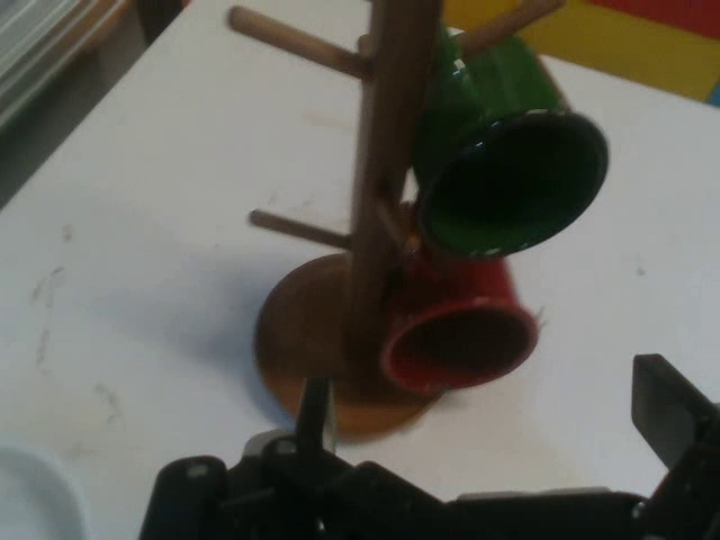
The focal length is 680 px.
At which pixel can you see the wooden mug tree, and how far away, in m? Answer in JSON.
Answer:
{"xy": [381, 201], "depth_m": 0.335}

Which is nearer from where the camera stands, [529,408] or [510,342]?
[510,342]

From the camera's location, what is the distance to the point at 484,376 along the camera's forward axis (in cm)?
45.7

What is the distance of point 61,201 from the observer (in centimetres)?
57.3

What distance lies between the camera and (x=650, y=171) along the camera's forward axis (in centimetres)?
62.9

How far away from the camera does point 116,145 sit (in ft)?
2.00

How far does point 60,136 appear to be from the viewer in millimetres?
704

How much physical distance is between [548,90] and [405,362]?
22.3 cm

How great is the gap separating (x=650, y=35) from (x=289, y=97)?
575 millimetres

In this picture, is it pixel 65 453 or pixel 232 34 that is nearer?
pixel 65 453

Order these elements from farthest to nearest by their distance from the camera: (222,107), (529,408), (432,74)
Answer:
(222,107)
(529,408)
(432,74)

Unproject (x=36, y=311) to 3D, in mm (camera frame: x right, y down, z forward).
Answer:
(-245, 32, 518)

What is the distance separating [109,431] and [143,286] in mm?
117

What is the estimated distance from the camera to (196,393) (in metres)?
0.49

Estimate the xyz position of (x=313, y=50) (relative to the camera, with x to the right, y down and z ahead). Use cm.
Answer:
(-1.9, -8.7, 27.0)

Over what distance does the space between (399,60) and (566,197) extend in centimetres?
12.2

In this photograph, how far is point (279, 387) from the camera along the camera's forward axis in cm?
48.4

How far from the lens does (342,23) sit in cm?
71.1
